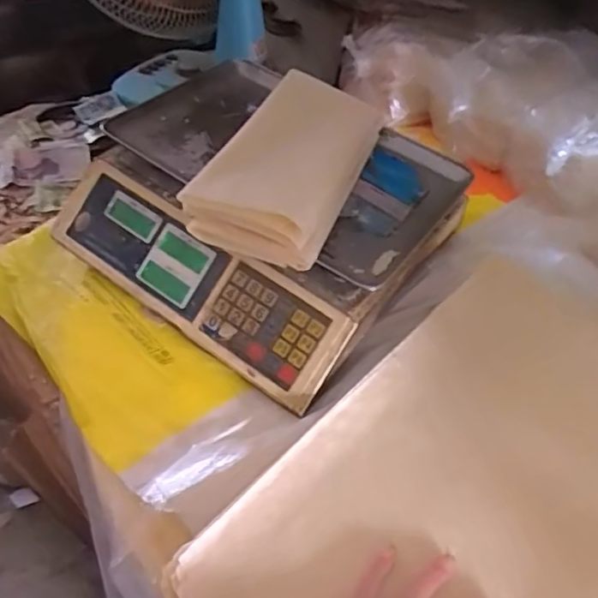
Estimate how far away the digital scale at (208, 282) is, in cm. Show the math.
Edges: (104, 124), (374, 320)
True size ≈ 35.2 cm
Size in pixels = sqrt((374 - 104)^2 + (320 - 124)^2) = 334 px
Focal length ≈ 570 px
Distance = focal length * true size / size in pixels = 570 * 35.2 / 334 = 60.1 cm
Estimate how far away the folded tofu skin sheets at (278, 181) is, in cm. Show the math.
Edges: (320, 80), (232, 252)
True size ≈ 18.4 cm
Size in pixels = sqrt((320 - 232)^2 + (252 - 80)^2) = 193 px
Distance = focal length * true size / size in pixels = 570 * 18.4 / 193 = 54.3 cm
